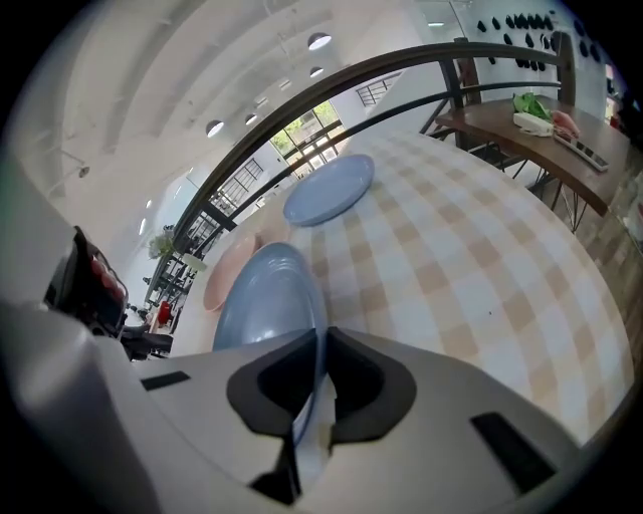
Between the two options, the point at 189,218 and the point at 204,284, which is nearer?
the point at 204,284

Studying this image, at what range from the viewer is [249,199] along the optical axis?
0.75m

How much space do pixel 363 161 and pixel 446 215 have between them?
0.24 meters

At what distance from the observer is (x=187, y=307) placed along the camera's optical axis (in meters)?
0.56

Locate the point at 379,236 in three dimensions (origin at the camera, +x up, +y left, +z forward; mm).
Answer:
(29, -82, 222)

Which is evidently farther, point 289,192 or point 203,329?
point 289,192

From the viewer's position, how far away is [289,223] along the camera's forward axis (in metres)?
0.40

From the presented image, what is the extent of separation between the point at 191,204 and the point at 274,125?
2.160 feet

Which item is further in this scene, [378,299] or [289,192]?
[289,192]

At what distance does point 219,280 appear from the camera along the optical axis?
0.43 meters

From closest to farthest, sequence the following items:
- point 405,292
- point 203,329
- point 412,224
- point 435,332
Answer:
point 435,332, point 405,292, point 412,224, point 203,329

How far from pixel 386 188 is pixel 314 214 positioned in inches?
6.56

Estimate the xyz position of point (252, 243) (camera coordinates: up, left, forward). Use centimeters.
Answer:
(3.5, 21.3, 42.1)

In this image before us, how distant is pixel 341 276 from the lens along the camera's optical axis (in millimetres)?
219

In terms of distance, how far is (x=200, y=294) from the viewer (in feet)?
1.75

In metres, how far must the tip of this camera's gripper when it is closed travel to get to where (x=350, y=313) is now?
0.09

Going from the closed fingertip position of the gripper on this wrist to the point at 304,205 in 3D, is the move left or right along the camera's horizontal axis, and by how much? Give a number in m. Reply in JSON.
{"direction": "left", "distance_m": 0.048}

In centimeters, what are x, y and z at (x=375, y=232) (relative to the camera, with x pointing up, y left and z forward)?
(3.6, -7.9, 23.0)

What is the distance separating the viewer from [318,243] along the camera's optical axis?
0.29 meters

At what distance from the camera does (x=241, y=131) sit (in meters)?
4.97

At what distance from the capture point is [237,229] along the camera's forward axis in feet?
2.22

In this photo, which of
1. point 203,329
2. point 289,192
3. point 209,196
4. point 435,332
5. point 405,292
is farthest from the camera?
point 209,196

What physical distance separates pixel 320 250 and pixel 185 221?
3.415ft

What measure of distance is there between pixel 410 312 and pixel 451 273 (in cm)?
6.4

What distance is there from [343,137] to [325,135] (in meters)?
8.04

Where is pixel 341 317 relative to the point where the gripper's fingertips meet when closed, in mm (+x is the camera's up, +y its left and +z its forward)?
(-27, -27, 78)

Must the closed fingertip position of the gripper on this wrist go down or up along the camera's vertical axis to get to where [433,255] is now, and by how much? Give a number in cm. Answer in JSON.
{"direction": "up", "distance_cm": 5.3}
